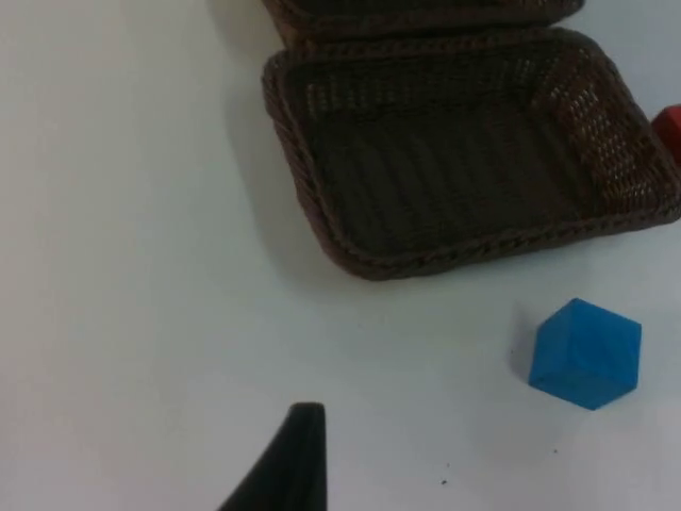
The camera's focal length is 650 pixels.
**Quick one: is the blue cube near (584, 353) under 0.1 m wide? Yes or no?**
yes

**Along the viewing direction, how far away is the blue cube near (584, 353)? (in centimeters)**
41.3 cm

